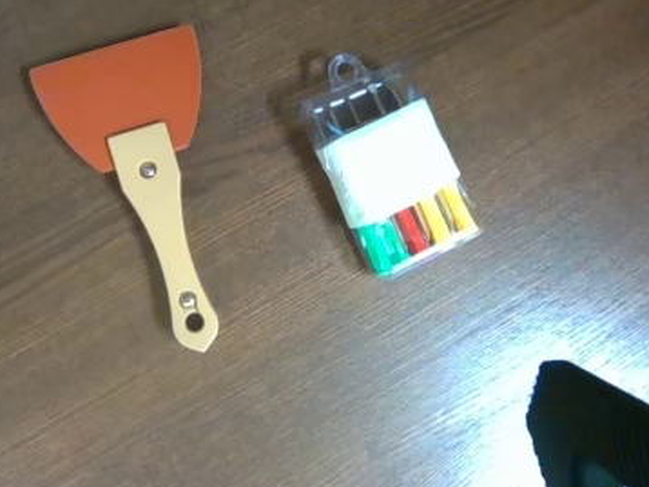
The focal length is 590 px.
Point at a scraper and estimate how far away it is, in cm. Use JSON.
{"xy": [116, 93], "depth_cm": 34.1}
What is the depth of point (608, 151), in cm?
36.7
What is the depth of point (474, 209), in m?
0.357
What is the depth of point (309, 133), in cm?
35.1
